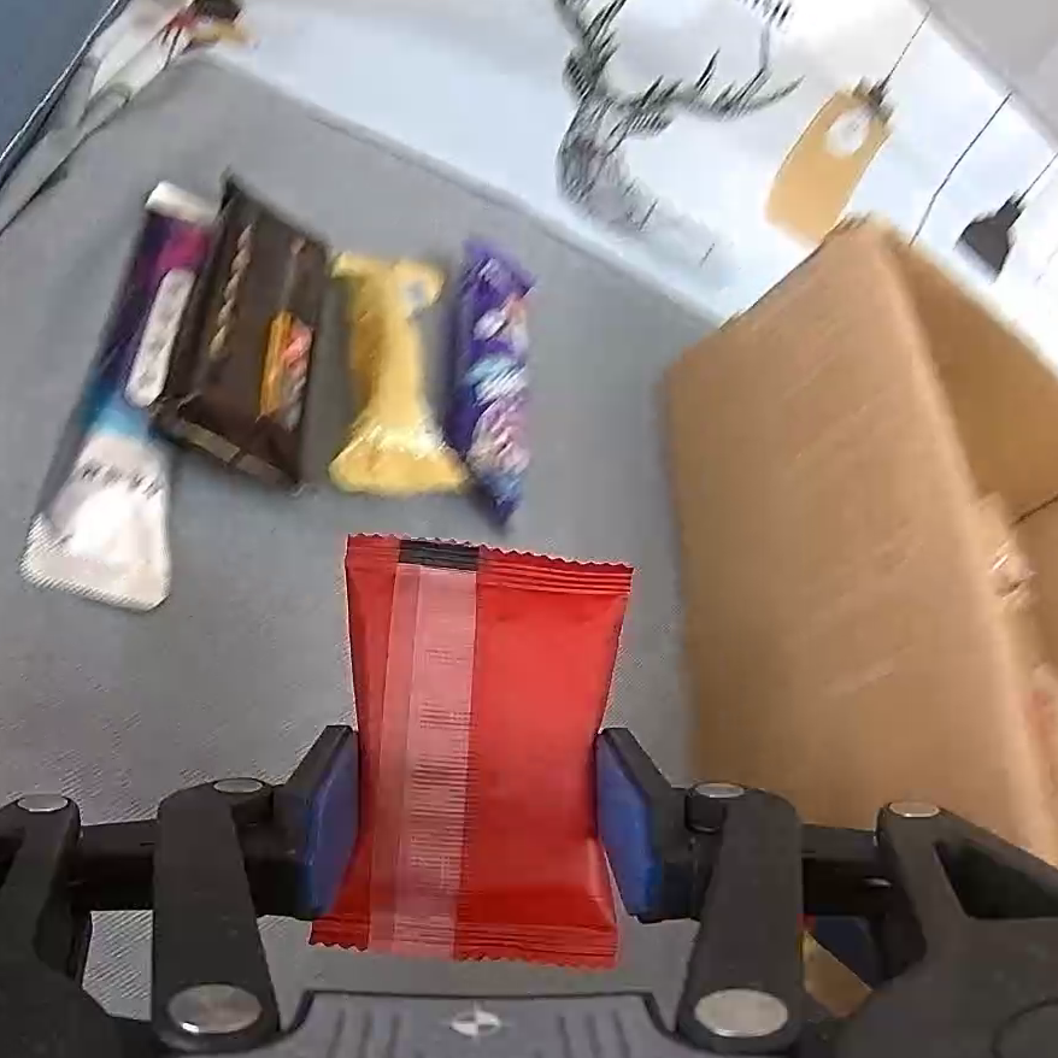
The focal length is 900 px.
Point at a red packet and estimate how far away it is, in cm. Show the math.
Pixel: (483, 654)
Edge pixels: (463, 958), (499, 553)
Span in pixels = √((499 − 463)² + (958 − 553)²) = 407 px
True span ≈ 7.2 cm
Distance = focal length × true span / span in pixels = 900 × 7.2 / 407 = 15.9 cm
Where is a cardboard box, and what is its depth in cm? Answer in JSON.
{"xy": [845, 427], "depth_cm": 29.9}
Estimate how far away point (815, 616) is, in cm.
28.7
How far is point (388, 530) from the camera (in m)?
0.29
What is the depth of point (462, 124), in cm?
43.0
